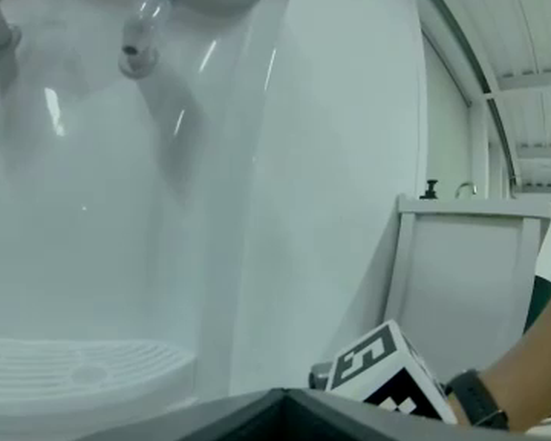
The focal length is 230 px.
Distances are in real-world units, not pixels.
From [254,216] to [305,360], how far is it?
0.428m

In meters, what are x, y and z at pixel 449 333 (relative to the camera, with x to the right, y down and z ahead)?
(0.569, 0.338, 0.570)

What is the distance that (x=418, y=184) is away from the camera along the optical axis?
92.9 centimetres

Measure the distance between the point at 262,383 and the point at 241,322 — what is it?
0.196m

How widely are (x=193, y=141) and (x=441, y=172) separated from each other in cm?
179.5

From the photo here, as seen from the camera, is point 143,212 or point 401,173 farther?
point 401,173

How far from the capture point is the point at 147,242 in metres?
0.146

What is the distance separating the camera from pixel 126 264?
13.7 cm

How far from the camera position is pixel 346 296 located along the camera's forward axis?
657 mm

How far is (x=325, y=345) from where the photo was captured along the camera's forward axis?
23.95 inches

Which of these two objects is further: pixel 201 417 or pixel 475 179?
pixel 475 179

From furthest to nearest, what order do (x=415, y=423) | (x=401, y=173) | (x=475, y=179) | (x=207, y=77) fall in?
(x=475, y=179) → (x=401, y=173) → (x=207, y=77) → (x=415, y=423)

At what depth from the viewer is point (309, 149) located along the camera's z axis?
1.938ft

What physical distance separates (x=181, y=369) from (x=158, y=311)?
44mm

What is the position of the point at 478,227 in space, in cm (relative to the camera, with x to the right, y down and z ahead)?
(63.4, -1.2, 58.7)

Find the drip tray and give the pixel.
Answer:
(13, 359)

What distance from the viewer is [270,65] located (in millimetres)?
546

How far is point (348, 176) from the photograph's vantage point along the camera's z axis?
667 millimetres
